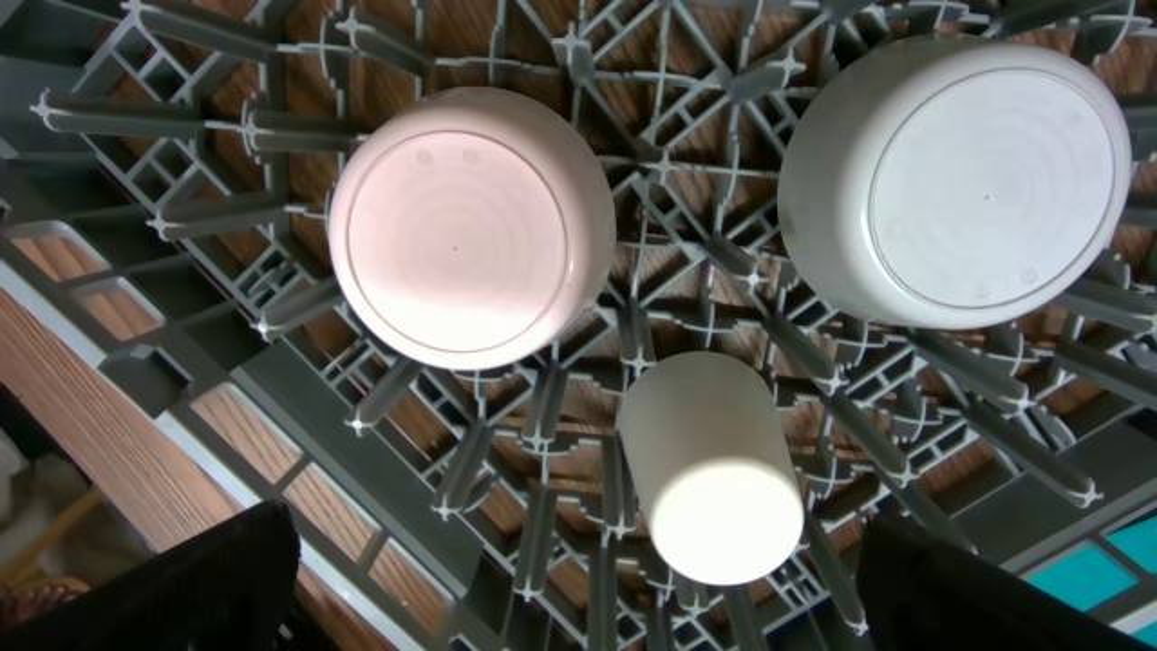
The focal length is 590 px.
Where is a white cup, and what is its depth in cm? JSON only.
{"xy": [705, 445], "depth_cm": 21.6}
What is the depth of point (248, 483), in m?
0.24
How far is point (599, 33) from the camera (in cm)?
26.7
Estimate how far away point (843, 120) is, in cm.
21.3
